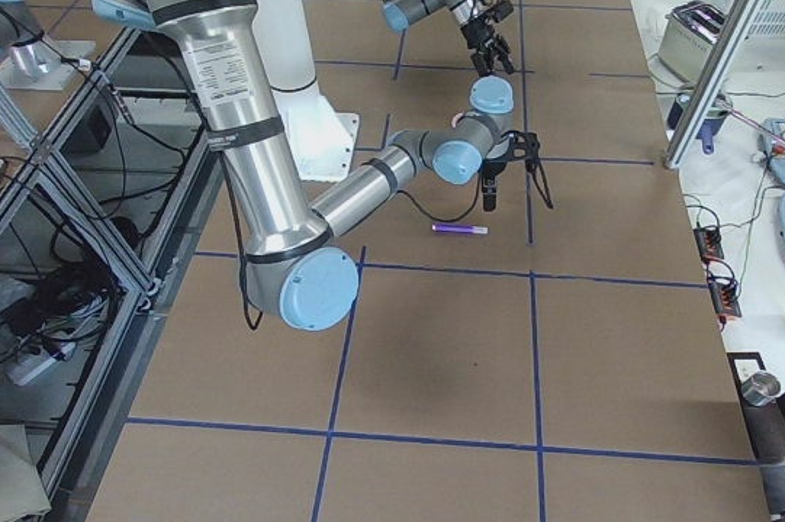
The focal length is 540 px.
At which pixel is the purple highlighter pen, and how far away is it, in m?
(470, 229), 1.311 m
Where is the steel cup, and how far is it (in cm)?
(761, 389), 108.4 cm
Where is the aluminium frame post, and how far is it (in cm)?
(727, 61), 117.0 cm
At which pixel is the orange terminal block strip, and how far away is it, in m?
(723, 292), 1.293 m
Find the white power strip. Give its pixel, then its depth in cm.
(35, 366), 188.0 cm
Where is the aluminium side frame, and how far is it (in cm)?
(83, 216), 174.9 cm
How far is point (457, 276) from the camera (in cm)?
123.7
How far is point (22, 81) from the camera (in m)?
1.70
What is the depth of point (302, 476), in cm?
97.9
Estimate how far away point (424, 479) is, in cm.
97.8
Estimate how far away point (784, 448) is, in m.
1.04
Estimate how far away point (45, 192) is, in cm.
161.7
